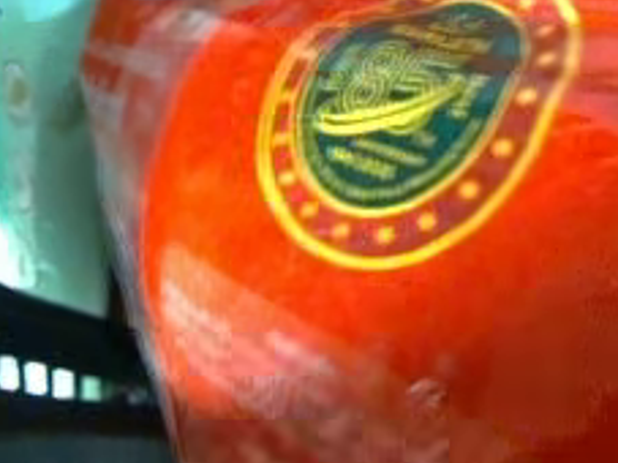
Which would the camera see as farther away: the packet at (537, 270) or the surface at (208, 80)?

The surface at (208, 80) is deeper.

depth from camera for the surface at (551, 249)

Approximately 7.1 cm.

Between the surface at (534, 6) and the packet at (537, 270), how far is it?

Close to 3.0 cm.

Which one is less deep in the scene, the surface at (600, 183) or the surface at (88, 300)?

Going with the surface at (600, 183).

I'm wondering how far the surface at (88, 300) is from the surface at (551, 249).

Close to 12.5 cm.

Can you tell how far the surface at (586, 142) is from the camera?

7.2 cm.

Camera distance of the surface at (534, 6)?

Depth: 8.7 cm.

